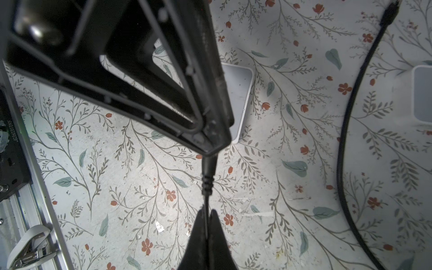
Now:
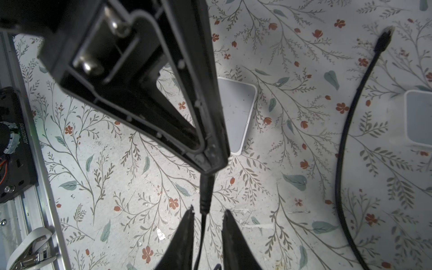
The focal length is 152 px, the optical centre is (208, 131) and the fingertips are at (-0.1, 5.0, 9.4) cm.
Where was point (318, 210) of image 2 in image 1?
[318, 196]
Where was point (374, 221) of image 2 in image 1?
[377, 204]
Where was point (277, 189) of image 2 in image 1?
[277, 176]
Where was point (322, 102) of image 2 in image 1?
[323, 83]
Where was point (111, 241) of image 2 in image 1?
[110, 235]
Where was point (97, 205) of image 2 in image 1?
[94, 200]
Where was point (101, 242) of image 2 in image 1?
[100, 237]
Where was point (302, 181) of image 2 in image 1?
[303, 167]
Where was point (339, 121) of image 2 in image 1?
[341, 102]
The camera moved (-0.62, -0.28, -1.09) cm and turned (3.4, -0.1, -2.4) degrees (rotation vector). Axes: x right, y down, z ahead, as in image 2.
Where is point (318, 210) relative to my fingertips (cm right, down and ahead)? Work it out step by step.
In image 1: (318, 196)
Lens distortion: small
Without the rotation = (318, 196) rotated by (-3.4, 0.1, 2.4) degrees = (318, 212)
Shift in y = 212 - 210 = 2 px, too small to triangulate
Depth: about 20.4 cm
Right of the camera: about 14.8 cm
Down from the camera: about 10.0 cm
Offset = (right, down, depth) - fingertips = (14.8, 10.0, 20.4) - (-0.1, 5.0, 9.4) = (14.9, 5.0, 11.0) cm
Would the fingertips close on that exact spot? no
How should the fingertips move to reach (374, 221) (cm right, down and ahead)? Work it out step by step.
In image 1: (377, 204)
Lens distortion: small
Without the rotation = (377, 204) rotated by (-3.4, 0.1, 2.4) degrees = (380, 223)
Shift in x = 380 - 374 = 6 px, too small to triangulate
Depth: about 19.3 cm
Right of the camera: about 21.2 cm
Down from the camera: about 10.7 cm
Offset = (right, down, depth) - fingertips = (21.2, 10.7, 19.3) - (-0.1, 5.0, 9.4) = (21.3, 5.7, 9.9) cm
Would the fingertips close on that exact spot? no
